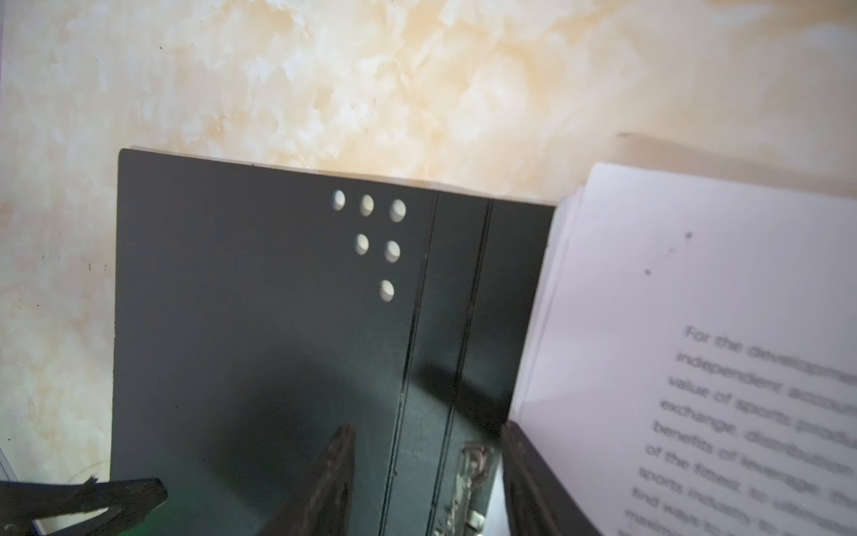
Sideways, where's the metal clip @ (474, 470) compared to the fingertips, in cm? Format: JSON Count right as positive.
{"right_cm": 1.8}
